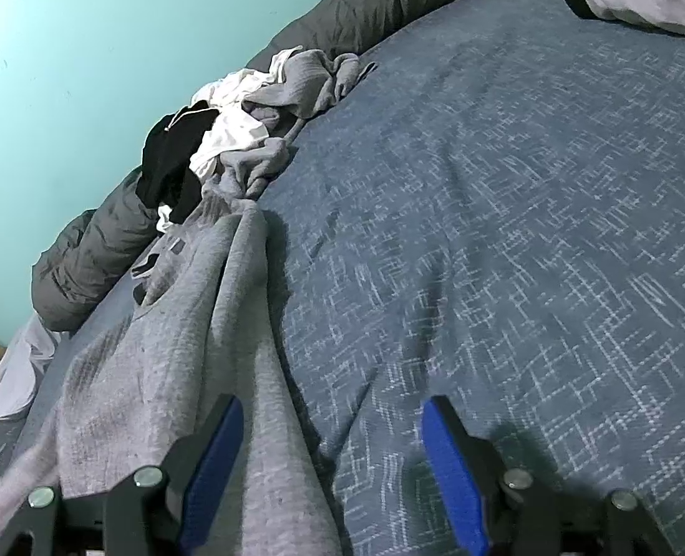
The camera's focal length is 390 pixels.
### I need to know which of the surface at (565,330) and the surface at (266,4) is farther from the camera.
the surface at (266,4)

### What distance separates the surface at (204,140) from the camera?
~63.9 cm

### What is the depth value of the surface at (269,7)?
~94.9 cm

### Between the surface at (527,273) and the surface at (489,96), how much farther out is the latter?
~13.6 cm

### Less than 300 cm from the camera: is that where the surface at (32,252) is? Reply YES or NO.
YES

